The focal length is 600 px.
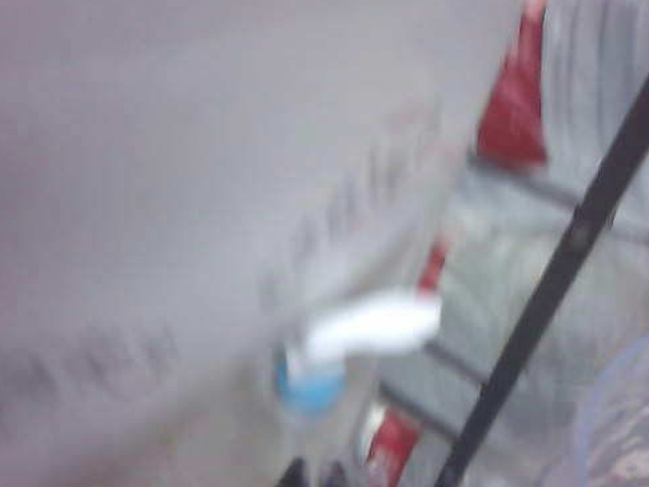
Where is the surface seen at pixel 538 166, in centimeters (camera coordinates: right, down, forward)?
(16.0, -5.8, 44.1)

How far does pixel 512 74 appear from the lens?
0.43m

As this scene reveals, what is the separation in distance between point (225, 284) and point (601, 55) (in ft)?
1.11

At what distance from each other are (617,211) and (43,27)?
1.473 ft

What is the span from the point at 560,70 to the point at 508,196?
4.62 inches

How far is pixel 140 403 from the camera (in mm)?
148

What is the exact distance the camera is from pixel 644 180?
0.42 meters

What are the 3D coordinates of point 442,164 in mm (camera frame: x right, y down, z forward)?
(44, -29, 221)

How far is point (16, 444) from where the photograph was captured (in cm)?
12.3

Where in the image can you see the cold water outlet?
[309,380]

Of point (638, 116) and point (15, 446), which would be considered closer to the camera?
point (15, 446)

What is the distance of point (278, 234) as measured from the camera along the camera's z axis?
153 mm

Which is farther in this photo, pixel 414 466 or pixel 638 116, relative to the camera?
pixel 414 466

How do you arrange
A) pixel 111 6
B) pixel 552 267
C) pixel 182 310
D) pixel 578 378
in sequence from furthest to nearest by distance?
pixel 578 378 > pixel 552 267 > pixel 182 310 > pixel 111 6

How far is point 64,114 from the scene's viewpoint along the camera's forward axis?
93 millimetres

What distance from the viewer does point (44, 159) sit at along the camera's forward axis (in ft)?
0.31

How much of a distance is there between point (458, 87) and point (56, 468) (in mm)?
154

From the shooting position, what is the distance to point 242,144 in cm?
12.5
